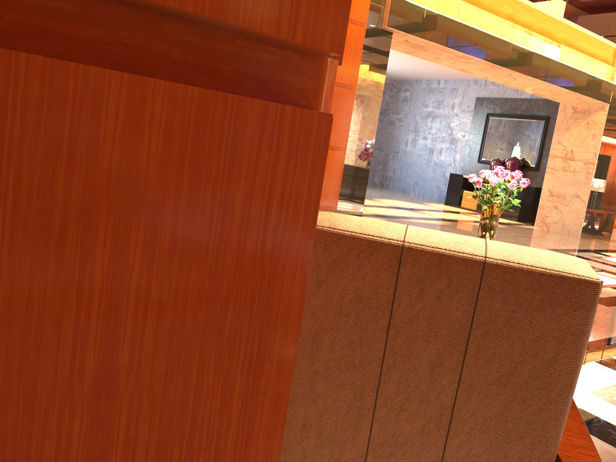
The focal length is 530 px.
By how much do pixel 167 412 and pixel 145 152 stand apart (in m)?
0.21

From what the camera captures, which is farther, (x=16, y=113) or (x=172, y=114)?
(x=172, y=114)

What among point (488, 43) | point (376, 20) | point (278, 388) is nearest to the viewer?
point (278, 388)

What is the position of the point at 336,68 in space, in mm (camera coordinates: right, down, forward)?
(26, -128, 484)

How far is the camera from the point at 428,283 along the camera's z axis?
97 centimetres

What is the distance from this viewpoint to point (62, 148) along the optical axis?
0.34 metres

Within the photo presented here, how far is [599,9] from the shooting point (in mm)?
6870

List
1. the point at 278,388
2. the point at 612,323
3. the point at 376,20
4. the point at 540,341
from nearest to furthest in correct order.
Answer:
the point at 278,388, the point at 540,341, the point at 612,323, the point at 376,20

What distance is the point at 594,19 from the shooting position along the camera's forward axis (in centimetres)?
713

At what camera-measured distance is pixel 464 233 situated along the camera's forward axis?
350 inches

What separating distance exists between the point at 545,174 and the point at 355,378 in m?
11.8

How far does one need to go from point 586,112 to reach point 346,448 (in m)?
11.6

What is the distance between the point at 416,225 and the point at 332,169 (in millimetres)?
2569

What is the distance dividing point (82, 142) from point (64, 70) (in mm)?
46

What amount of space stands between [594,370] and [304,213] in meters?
3.41

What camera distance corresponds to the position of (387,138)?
56.3ft

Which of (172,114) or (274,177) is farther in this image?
(274,177)

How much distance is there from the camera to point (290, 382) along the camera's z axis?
0.49 metres

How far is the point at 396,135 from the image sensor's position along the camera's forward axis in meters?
16.9

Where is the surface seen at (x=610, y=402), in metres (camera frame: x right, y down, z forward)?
(1.58, 1.01, 2.78)

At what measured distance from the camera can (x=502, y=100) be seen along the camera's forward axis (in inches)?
543

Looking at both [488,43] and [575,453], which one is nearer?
[575,453]

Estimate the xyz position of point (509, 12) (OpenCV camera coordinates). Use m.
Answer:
(3.21, -3.13, 8.47)
